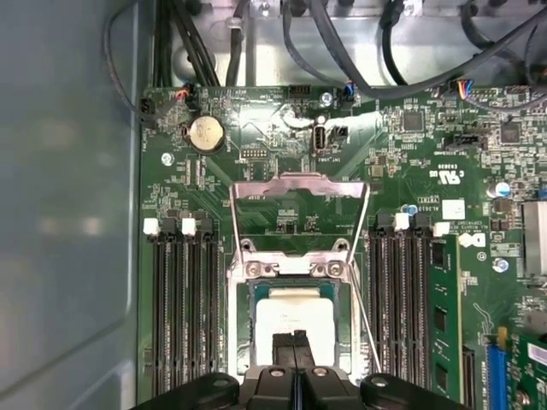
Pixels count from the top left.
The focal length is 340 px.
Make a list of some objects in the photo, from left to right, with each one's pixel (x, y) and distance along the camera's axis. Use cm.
- black cable: [107, 34], 16.2 cm
- black RAM slot: [158, 317], 19.2 cm
- black cable: [158, 31], 22.0 cm
- black cable: [166, 52], 22.0 cm
- black RAM slot: [177, 327], 19.3 cm
- black RAM slot: [193, 261], 19.4 cm
- black cable: [199, 70], 21.4 cm
- black cable: [202, 51], 21.5 cm
- black RAM slot: [210, 294], 19.4 cm
- black cable: [236, 47], 22.0 cm
- metal CPU socket bracket: [248, 263], 19.2 cm
- black cable: [332, 40], 15.0 cm
- black cable: [387, 55], 20.8 cm
- green motherboard: [401, 221], 18.0 cm
- black cable: [481, 42], 19.1 cm
- blue connector slot: [497, 358], 18.6 cm

